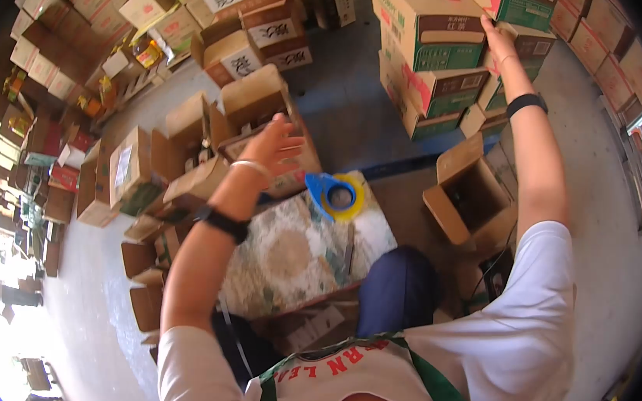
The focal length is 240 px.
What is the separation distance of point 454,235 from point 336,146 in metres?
0.515

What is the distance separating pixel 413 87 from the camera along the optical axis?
591 mm

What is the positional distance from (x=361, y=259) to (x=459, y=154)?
1.266 ft

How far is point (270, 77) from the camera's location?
21.26 inches

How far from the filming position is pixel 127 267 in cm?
61.8

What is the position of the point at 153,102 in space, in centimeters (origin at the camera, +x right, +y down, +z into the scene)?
(-132.1, -78.5, 143.6)

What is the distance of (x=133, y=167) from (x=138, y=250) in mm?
358

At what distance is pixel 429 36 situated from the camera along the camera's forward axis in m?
0.352

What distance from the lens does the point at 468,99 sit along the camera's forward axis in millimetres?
559

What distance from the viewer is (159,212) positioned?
0.669 metres

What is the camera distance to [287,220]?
0.706 m

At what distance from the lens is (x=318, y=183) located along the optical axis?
2.160ft

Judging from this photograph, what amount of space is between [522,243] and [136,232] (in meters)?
1.017

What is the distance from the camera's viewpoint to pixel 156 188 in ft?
2.001

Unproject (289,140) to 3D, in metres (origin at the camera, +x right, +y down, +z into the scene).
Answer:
(-0.053, -0.103, 0.400)

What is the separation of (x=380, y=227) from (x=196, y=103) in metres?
0.638

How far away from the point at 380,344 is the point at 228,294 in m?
0.563

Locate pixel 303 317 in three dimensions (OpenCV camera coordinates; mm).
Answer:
(-63, 439, 820)
